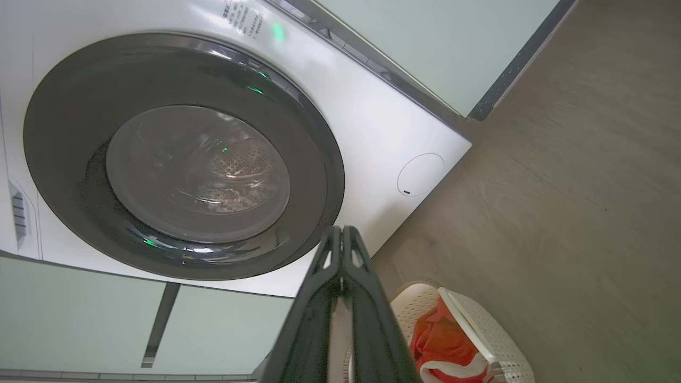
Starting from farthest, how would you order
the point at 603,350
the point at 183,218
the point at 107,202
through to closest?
the point at 183,218, the point at 107,202, the point at 603,350

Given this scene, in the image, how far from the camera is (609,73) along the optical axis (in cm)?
43.6

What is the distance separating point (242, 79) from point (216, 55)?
42 millimetres

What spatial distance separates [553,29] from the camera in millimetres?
449

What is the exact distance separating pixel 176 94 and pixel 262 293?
52.7cm

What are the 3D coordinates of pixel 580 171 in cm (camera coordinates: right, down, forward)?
(40.7, -3.1, 42.7)

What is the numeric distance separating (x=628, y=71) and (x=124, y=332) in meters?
1.248

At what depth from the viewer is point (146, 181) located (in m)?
0.451

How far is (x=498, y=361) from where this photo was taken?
0.298 metres

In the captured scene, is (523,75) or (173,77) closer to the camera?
(173,77)

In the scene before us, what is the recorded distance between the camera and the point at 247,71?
35.2cm

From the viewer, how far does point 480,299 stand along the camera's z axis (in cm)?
49.6

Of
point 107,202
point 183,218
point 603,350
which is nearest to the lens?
point 603,350

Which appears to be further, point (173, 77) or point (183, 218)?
point (183, 218)

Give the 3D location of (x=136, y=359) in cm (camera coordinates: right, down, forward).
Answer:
(-61.6, 52.2, 77.4)

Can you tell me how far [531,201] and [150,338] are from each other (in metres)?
1.010

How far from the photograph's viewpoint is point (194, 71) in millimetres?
344

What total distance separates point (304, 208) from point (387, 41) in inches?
13.04

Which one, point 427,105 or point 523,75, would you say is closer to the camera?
point 427,105

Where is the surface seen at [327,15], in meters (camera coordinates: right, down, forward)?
(-0.015, -0.250, 0.372)

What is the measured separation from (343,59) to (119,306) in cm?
76.8

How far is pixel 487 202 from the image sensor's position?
555mm

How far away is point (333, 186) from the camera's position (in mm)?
486
